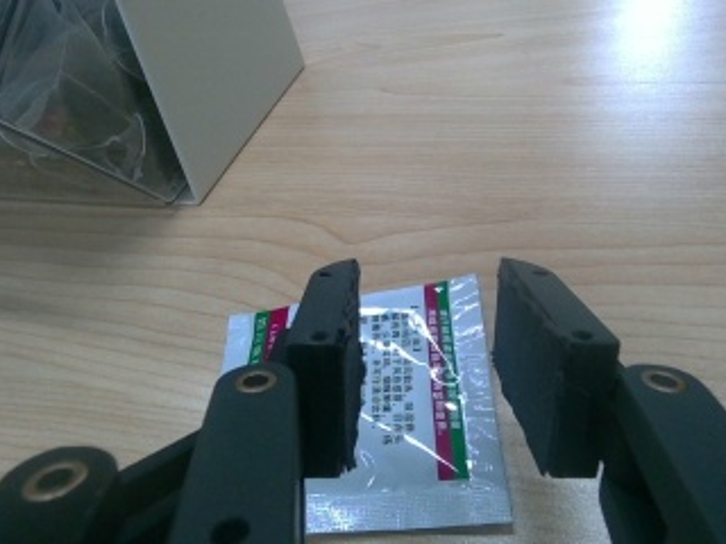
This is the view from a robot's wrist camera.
### What's the distance to the silver sachet at (407,418) from the camera position?
[A] 13 cm [B] 20 cm
A

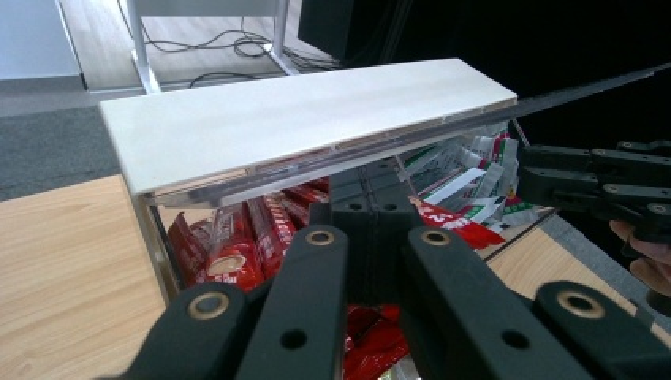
### What's the distance to the raised white lid at (303,111) from the camera position?
[A] 12 cm [B] 18 cm
B

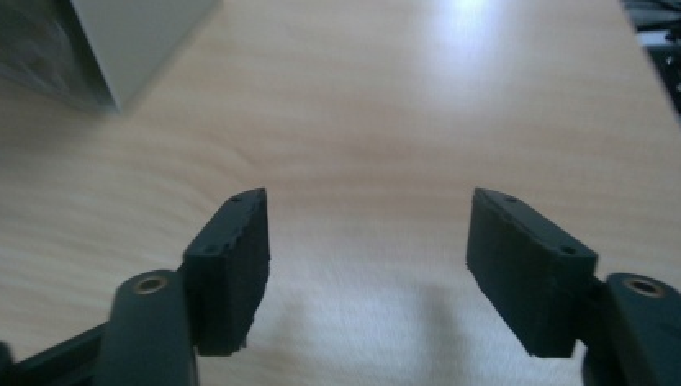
### What's the distance to the spot at pixel (410,36) from the camera position?
[A] 22 cm [B] 33 cm
A

